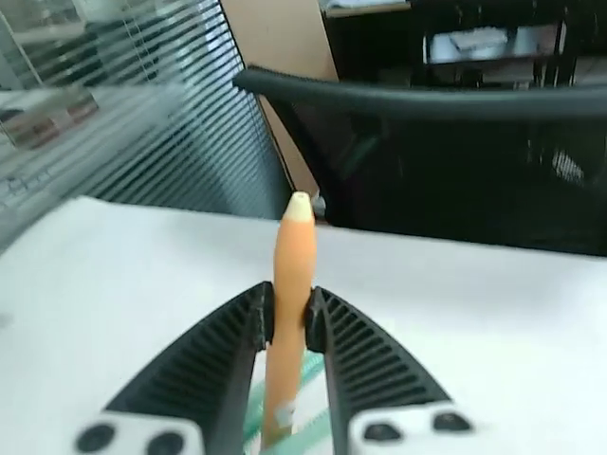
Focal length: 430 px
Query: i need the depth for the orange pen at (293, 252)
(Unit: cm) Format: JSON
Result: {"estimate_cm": 12}
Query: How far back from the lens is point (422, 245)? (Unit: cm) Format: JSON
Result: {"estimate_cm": 52}
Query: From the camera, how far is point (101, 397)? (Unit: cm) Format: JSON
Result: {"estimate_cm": 45}
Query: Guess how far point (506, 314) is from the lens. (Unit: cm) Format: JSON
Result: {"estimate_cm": 42}
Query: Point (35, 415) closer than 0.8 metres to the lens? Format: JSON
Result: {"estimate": true}
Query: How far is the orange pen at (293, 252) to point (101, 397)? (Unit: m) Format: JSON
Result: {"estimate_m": 0.43}
